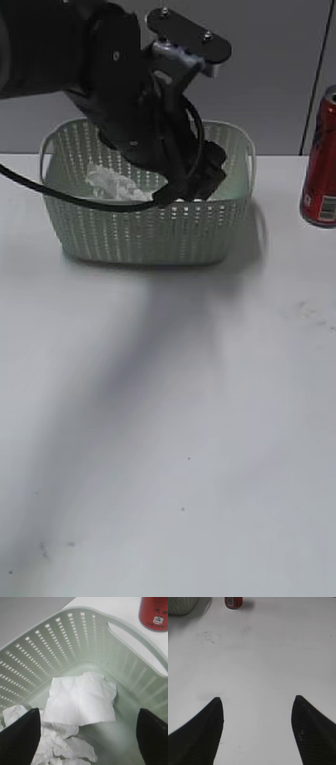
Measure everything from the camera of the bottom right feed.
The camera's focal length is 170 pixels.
Measured at the fingertips, my distance to the basket at (x=172, y=606) is 446 millimetres.
